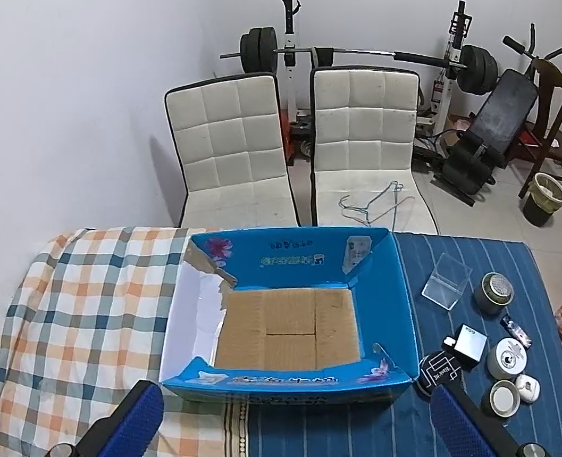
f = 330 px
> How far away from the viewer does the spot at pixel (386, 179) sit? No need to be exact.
~121 centimeters
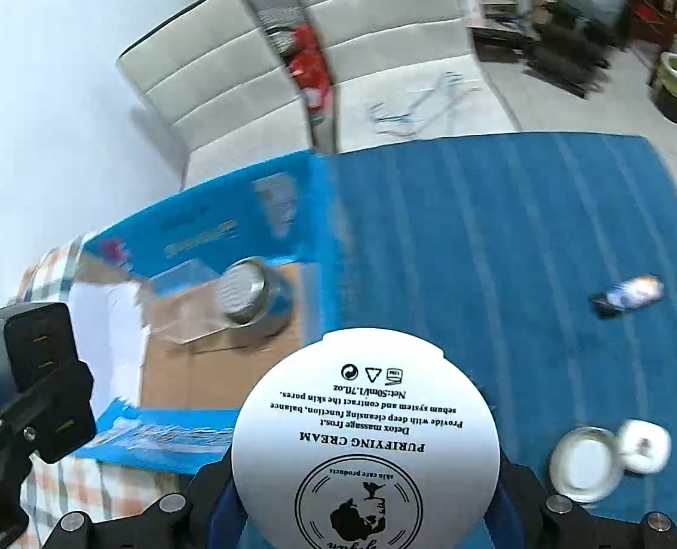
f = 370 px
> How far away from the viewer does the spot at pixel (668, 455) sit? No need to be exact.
~20 centimeters
